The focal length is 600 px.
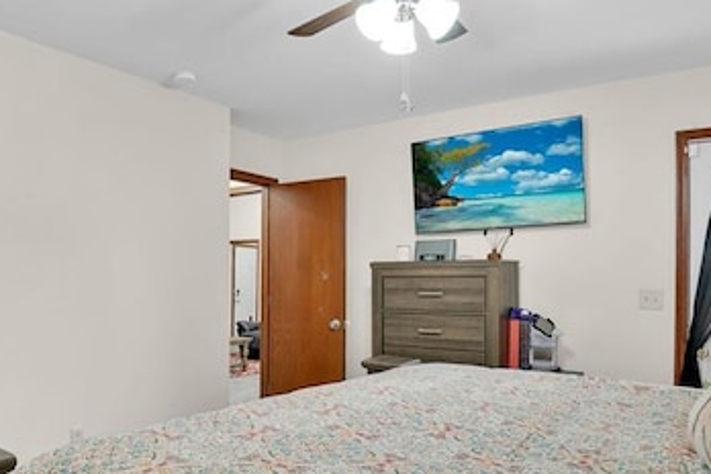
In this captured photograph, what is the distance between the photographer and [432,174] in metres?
4.38

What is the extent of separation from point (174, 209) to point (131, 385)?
1.11m

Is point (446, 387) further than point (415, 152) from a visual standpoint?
No

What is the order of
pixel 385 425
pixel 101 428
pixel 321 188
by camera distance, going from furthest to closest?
pixel 321 188 > pixel 101 428 > pixel 385 425

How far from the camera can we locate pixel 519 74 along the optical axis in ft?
11.9

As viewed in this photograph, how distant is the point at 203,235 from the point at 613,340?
2.62m

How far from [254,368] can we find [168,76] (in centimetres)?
545

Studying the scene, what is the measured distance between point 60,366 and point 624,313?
3.24m

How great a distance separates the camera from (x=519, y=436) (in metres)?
1.54

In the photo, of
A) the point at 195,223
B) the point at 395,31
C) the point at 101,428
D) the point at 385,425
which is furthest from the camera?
the point at 195,223

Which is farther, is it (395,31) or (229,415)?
(395,31)

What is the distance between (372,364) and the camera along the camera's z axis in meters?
3.72

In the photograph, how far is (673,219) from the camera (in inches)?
144

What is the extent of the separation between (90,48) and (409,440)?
2.62m

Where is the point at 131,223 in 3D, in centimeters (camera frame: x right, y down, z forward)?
(-132, -8, 339)

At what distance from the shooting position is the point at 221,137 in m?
4.05

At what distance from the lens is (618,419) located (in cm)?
178

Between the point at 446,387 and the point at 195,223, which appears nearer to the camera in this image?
the point at 446,387

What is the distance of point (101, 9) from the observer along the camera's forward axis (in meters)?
2.61

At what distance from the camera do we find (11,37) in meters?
2.83

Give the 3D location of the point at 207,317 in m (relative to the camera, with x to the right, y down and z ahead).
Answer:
(-0.99, 0.54, 3.84)

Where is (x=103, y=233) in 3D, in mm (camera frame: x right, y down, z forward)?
(-1427, -17, 3224)

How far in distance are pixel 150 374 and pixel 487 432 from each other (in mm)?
2476
